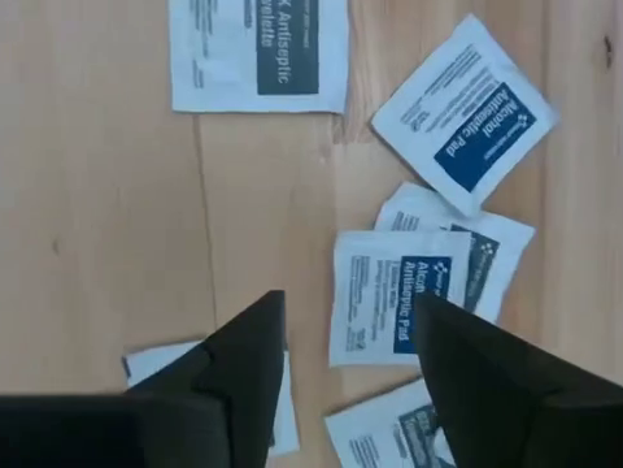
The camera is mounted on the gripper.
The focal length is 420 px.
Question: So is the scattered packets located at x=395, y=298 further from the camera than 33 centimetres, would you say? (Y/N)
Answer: N

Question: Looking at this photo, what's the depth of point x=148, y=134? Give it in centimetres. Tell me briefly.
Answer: Point x=148, y=134 lies at roughly 13 centimetres from the camera.

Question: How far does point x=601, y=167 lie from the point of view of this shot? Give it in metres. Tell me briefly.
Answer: The range from the camera to point x=601, y=167 is 0.16 metres.

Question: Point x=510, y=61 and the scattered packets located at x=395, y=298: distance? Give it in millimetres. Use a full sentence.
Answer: The vector from point x=510, y=61 to the scattered packets located at x=395, y=298 has a length of 91 millimetres.

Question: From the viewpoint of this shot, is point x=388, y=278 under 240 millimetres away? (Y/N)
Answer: Y

